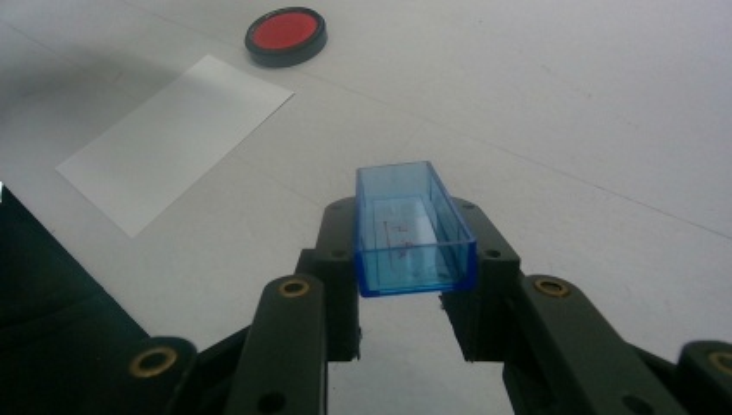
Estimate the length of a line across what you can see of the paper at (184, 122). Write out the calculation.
Real size ~ 14.5 cm
Edge pixels: (94, 203), (241, 72)
Size in pixels = sqrt((241 - 94)**2 + (203 - 72)**2) = 197 px
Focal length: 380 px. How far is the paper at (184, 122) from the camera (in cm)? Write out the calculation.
Depth = focal length * real size / size in pixels = 380 * 14.5 / 197 = 28.0 cm
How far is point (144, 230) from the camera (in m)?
0.228
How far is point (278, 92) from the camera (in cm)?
28.6
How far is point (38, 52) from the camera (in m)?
0.364
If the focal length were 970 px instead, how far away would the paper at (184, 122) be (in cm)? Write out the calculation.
Depth = focal length * real size / size in pixels = 970 * 14.5 / 197 = 71.4 cm
